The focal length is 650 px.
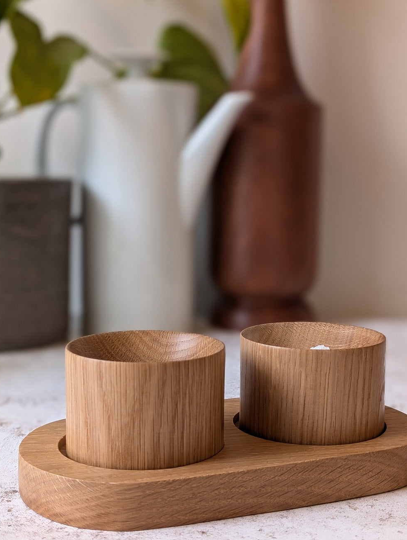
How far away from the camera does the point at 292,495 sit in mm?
300

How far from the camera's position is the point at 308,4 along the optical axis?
799 millimetres

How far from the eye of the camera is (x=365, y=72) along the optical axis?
804 mm

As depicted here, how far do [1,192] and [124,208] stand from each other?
0.12 metres

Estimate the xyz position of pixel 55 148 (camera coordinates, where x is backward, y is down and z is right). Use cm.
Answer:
(-79, -15, -18)

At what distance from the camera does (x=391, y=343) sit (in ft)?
2.21

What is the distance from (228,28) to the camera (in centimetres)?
80

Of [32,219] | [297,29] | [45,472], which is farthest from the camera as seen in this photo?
[297,29]

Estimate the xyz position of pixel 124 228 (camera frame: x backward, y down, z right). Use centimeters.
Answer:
(-66, -4, -8)

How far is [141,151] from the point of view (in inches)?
25.7

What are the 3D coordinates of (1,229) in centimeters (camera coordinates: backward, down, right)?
(-61, -4, -19)

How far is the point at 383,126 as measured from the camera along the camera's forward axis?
81 cm

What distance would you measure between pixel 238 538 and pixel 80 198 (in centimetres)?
48

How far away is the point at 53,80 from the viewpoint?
0.60 meters

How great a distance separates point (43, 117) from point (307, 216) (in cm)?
32

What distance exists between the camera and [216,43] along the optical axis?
0.81 metres

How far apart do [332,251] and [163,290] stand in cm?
27

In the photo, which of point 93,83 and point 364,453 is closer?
point 364,453

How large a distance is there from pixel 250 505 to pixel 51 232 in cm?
42

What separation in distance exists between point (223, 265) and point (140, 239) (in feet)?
0.35

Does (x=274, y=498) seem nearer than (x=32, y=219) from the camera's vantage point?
Yes

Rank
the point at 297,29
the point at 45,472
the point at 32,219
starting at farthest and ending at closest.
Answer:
the point at 297,29 → the point at 32,219 → the point at 45,472

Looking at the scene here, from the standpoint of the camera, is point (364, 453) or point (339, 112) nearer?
point (364, 453)
